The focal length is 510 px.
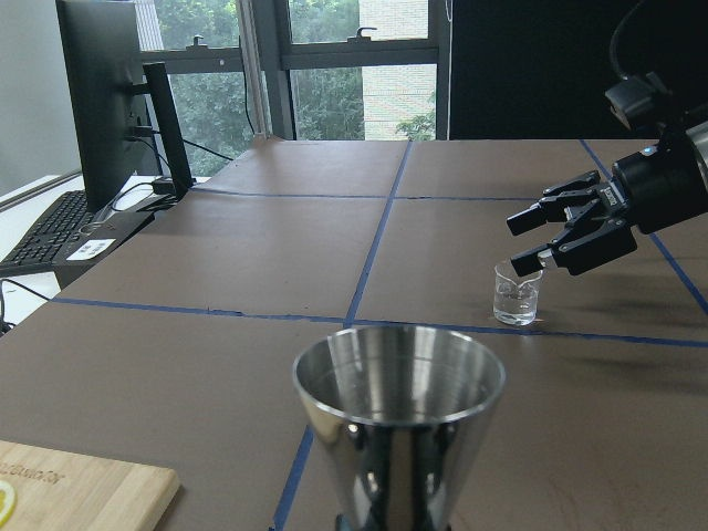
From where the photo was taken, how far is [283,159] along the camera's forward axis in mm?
1186

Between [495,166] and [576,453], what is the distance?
29.67 inches

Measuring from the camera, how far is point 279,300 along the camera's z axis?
2.105ft

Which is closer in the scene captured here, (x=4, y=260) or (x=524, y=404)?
(x=524, y=404)

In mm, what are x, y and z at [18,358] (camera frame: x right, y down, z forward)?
(-368, 99, 560)

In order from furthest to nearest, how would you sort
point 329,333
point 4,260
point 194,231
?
1. point 4,260
2. point 194,231
3. point 329,333

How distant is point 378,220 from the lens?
0.85 m

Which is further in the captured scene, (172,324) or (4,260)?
(4,260)

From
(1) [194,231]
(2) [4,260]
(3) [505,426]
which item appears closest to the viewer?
(3) [505,426]

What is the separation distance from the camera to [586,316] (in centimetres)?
57.6

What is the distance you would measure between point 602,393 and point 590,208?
175mm

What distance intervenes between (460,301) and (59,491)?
0.44m

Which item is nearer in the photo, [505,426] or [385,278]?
[505,426]

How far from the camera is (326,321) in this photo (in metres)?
0.60

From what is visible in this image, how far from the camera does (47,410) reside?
0.49 m

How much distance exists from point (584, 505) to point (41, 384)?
510 millimetres

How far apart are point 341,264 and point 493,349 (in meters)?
0.26

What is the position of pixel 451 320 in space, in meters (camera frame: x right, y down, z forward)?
(0.111, 0.059, 0.586)

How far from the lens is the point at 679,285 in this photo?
0.62 m

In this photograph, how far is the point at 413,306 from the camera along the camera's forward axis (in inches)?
24.15

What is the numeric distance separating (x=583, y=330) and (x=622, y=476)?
19.4cm

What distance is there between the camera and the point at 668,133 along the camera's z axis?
419mm

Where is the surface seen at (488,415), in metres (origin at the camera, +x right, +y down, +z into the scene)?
(0.062, 0.068, 0.238)
